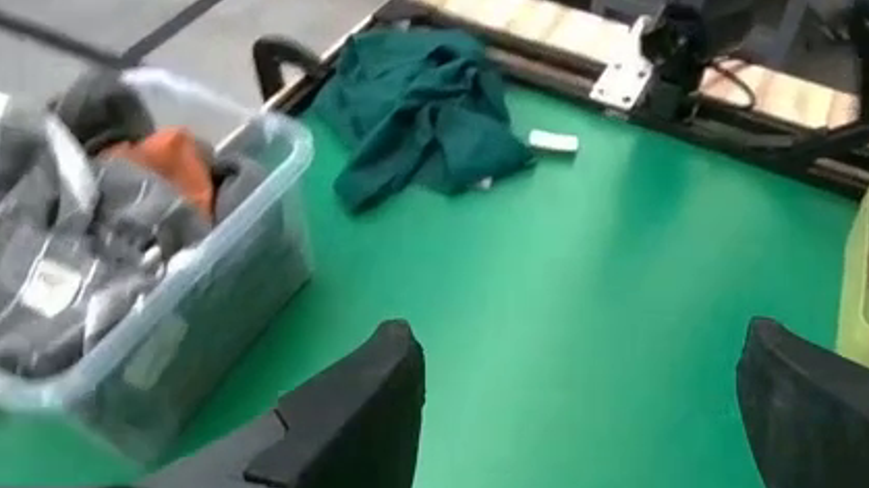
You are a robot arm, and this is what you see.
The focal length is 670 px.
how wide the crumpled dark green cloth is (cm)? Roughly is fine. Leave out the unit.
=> 19
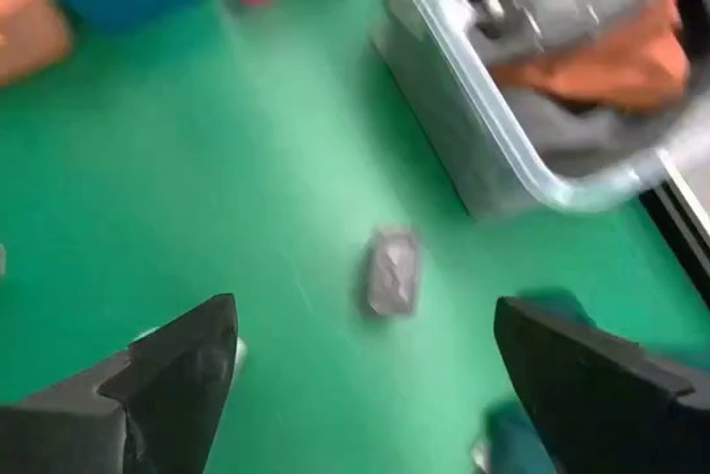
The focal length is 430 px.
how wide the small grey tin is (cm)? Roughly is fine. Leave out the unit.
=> 4
